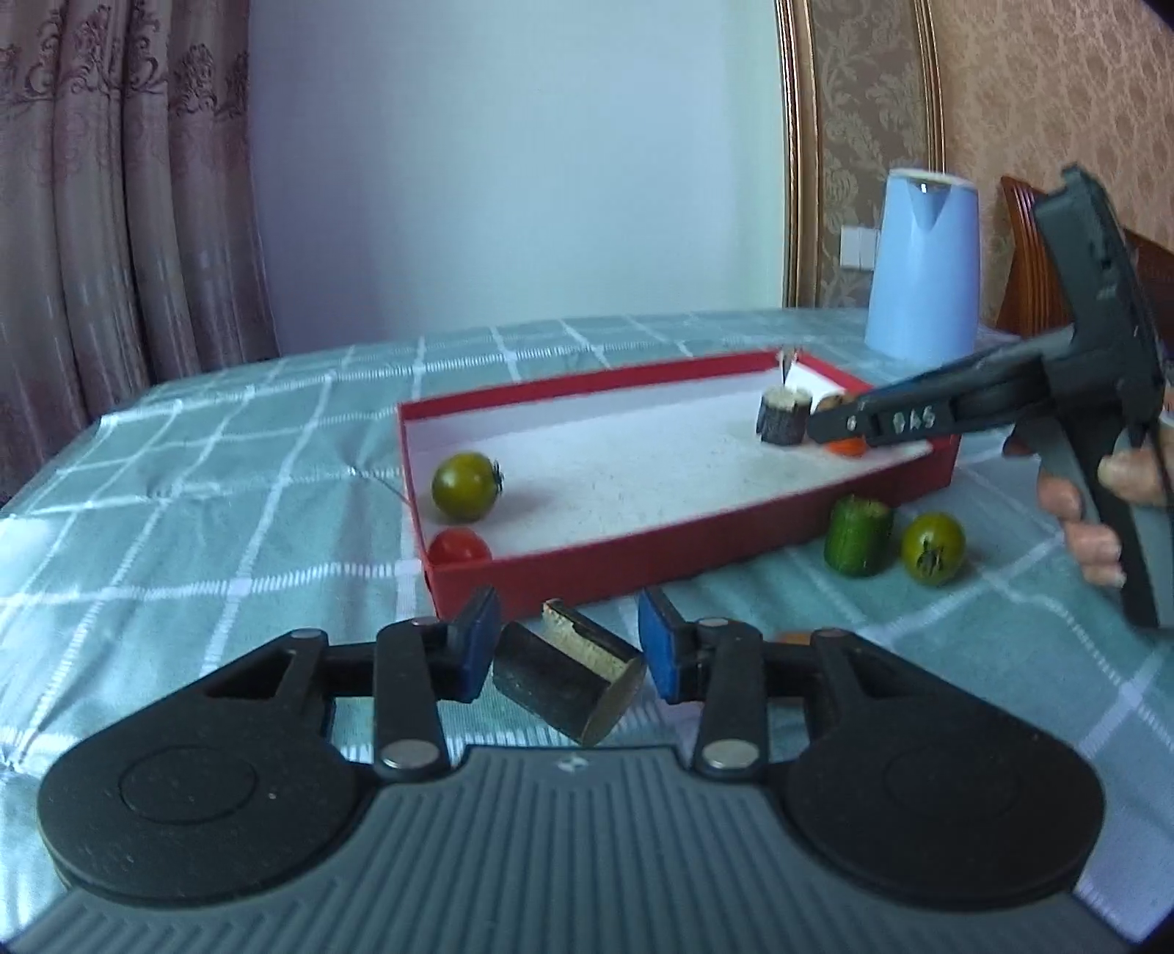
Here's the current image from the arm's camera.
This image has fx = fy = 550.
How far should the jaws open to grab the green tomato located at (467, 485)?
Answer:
It measures about 3.3 cm.
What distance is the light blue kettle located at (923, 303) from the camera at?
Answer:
Estimated at 50.8 cm.
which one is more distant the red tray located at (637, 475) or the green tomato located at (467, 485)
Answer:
Farther: the red tray
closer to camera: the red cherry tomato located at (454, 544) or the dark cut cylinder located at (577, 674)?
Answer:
The dark cut cylinder, I think.
